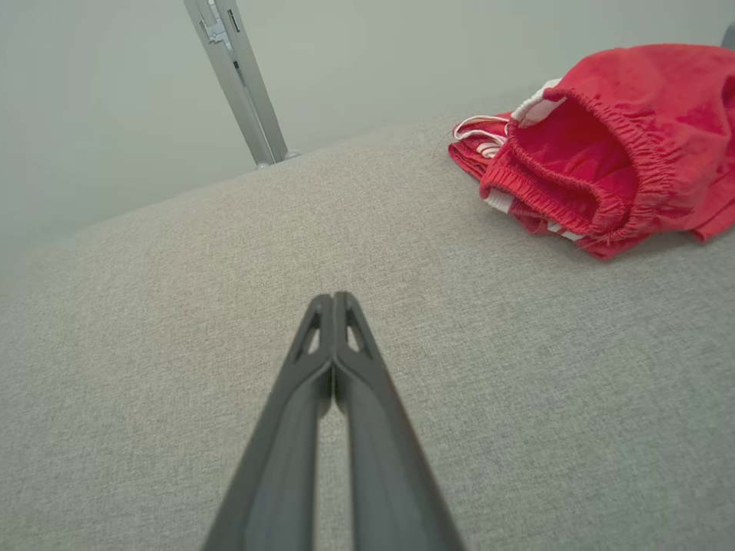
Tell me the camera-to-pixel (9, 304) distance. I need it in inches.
14.5 in.
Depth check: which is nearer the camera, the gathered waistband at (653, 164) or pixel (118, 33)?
The gathered waistband at (653, 164).
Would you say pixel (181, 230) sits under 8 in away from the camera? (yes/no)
No.
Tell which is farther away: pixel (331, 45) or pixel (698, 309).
Pixel (331, 45).
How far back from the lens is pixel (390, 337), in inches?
9.8 in.
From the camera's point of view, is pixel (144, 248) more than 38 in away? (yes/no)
No.
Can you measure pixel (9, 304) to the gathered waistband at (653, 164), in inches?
23.0 in.
